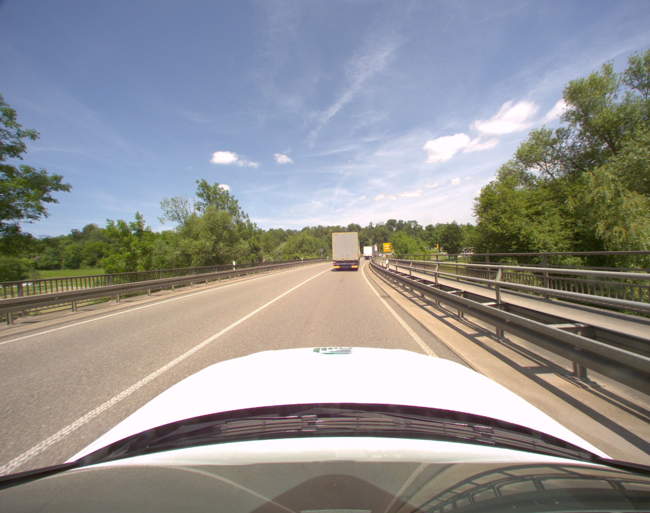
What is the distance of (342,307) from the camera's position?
725 centimetres

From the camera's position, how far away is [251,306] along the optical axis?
25.0 ft

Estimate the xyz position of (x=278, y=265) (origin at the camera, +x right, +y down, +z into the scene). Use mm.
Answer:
(-5350, 1055, 25359)

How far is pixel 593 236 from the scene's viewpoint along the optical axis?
13.1 m

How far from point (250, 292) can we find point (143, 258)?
18.4m

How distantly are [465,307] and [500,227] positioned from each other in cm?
1307

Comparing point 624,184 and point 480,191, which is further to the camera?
point 480,191

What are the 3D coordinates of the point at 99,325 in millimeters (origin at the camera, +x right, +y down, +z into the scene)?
(-5395, 1630, 5711)

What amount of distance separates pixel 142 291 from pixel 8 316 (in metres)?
4.13

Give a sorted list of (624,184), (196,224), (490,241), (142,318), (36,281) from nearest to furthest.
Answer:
(142,318)
(36,281)
(624,184)
(490,241)
(196,224)

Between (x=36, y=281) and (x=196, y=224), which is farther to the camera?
(x=196, y=224)

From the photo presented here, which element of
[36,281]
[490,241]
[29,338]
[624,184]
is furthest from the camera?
[490,241]

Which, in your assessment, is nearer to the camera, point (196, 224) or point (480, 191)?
point (480, 191)

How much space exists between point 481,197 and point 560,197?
5.22 m

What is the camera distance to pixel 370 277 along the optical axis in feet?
54.0

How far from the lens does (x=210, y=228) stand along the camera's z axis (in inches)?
991

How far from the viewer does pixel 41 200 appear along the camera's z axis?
11686 millimetres

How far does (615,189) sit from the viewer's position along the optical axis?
1053 cm

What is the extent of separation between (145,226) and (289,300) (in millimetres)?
20581

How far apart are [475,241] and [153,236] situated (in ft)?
89.7

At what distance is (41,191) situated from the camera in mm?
14141

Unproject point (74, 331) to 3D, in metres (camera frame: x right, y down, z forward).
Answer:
(-5.60, 1.64, 5.33)

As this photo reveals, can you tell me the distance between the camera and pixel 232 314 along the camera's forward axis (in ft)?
22.0
